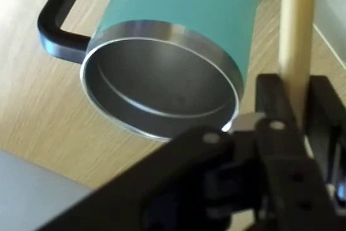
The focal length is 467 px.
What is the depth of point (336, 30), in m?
0.334
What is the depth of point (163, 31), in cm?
22.7
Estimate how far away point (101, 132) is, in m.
0.499
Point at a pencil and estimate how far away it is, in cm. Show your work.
Pixel: (296, 28)
Edges: (280, 7), (314, 9)
Apparent span = √((314 − 280)² + (9 − 7)²) = 34 px
Physical span ≈ 1.1 cm
Distance from the camera = focal length × physical span / apparent span = 467 × 1.1 / 34 = 15.1 cm
